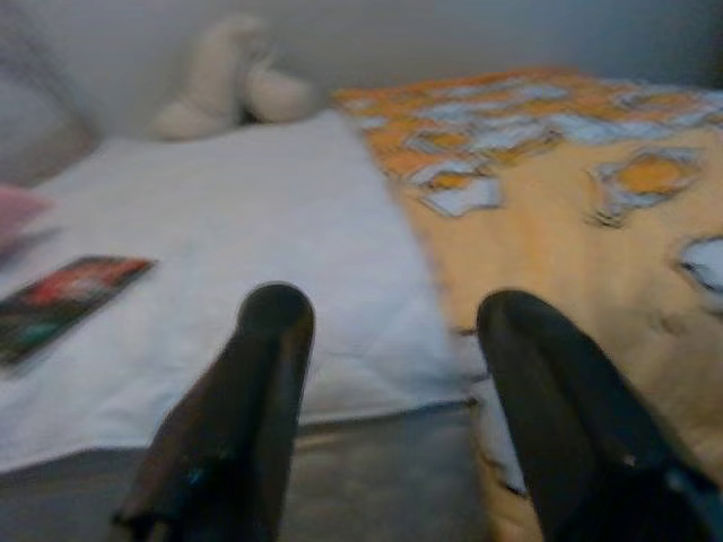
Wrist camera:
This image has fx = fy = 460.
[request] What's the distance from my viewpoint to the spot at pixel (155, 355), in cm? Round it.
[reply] 48 cm.
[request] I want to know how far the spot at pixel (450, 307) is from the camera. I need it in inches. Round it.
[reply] 19 in.
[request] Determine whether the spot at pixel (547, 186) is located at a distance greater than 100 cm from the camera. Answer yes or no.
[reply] No.
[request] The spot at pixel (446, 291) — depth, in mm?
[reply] 484 mm.
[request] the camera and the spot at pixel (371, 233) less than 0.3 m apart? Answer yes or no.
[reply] No.
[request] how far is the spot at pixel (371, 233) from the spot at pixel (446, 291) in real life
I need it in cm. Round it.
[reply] 17 cm.
